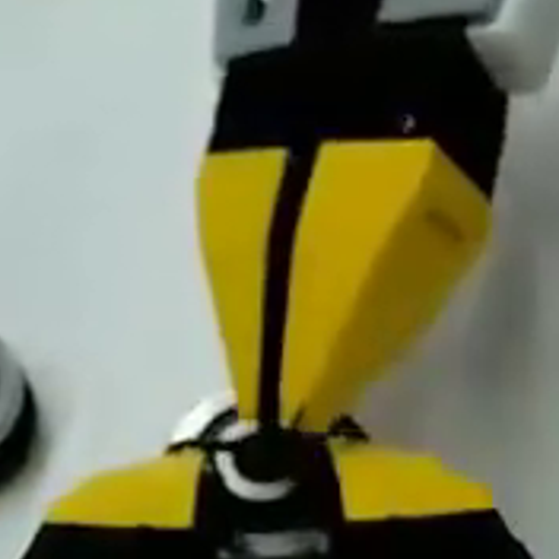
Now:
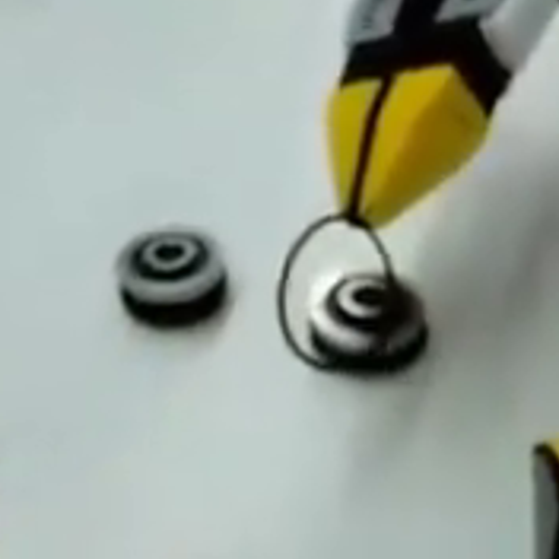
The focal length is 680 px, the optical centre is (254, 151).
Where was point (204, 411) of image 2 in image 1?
out of view
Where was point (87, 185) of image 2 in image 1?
out of view
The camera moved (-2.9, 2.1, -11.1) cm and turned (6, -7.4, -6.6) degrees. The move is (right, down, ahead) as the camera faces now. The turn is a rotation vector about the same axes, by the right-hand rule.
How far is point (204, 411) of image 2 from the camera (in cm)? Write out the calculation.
Same point in image 1: out of view, so can't triangulate
Depth by eye ≈ 21.4 cm
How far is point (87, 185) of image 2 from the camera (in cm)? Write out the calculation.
Same point in image 1: out of view, so can't triangulate
Depth by eye ≈ 33.8 cm
